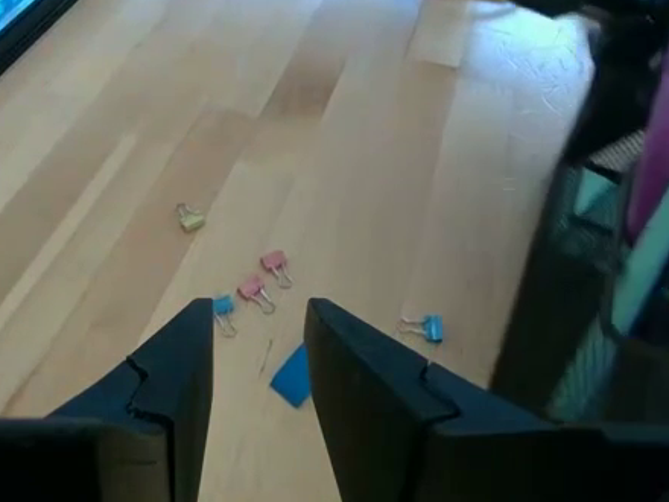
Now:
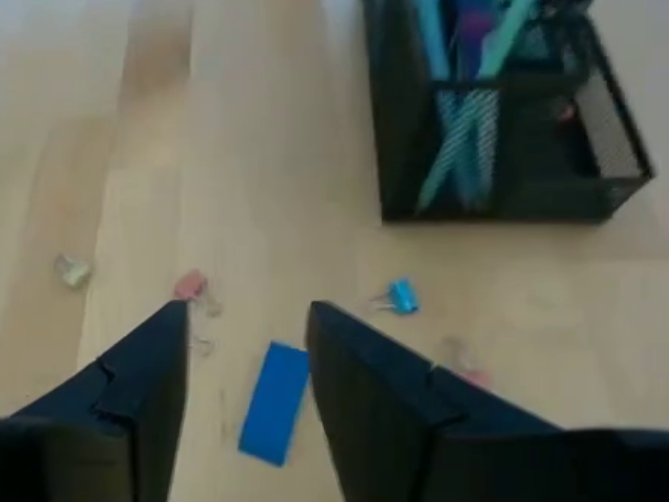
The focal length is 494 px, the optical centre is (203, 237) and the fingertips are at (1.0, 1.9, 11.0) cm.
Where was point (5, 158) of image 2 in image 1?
[162, 120]
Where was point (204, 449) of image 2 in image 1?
[245, 378]
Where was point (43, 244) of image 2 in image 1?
[171, 191]
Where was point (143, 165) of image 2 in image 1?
[268, 162]
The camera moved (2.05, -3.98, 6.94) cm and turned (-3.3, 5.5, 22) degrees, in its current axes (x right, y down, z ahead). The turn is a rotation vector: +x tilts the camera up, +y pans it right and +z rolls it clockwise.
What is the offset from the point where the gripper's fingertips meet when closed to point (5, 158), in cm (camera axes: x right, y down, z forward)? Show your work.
Same point in image 1: (162, 120)
Lens distortion: small
Corrected for the turn = (162, 120) rotated by (3.3, -5.5, -22) degrees = (66, 122)
Shift in x = 66 − 5 = 61 px
Pixels from centre = 66 − 203 = -137 px
Depth = (focal length × move right − pixels from centre × move ahead) ÷ shift = (494 × 2.05 − (-137) × 6.94) ÷ 61 = (1012.7 − (-950.78)) ÷ 61 = 1963.48 ÷ 61 = 32.2 cm
Right of the camera = (x − centre x) × depth ÷ focal length = (5 − 203) × 32.2 ÷ 494 = -12.9 cm
Down from the camera = (y − centre y) × depth ÷ focal length = (158 − 237) × 32.2 ÷ 494 = -5.1 cm
Offset = (right, down, depth) − fingertips = (-12.9, -5.1, 32.2) − (1.0, 1.9, 11.0) = (-13.9, -7.0, 21.2) cm
Between the fingers? no
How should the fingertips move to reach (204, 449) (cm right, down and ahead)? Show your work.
Same point in image 1: (245, 378)
Lens distortion: small
Corrected for the turn = (245, 378) rotated by (3.3, -5.5, -22) degrees = (242, 331)
Shift in y = 331 − 449 = -118 px
Pixels from centre = 331 − 237 = 94 px
Depth = (focal length × move down − pixels from centre × move ahead) ÷ shift = (494 × (-3.98) − 94 × 6.94) ÷ (-118) = (-1966.12 − 652.36) ÷ (-118) = -2618.48 ÷ (-118) = 22.2 cm
Right of the camera = (x − centre x) × depth ÷ focal length = (204 − 203) × 22.2 ÷ 494 = 0.0 cm
Down from the camera = (y − centre y) × depth ÷ focal length = (449 − 237) × 22.2 ÷ 494 = 9.5 cm
Offset = (right, down, depth) − fingertips = (0.0, 9.5, 22.2) − (1.0, 1.9, 11.0) = (-1.0, 7.6, 11.2) cm
Between the fingers? no
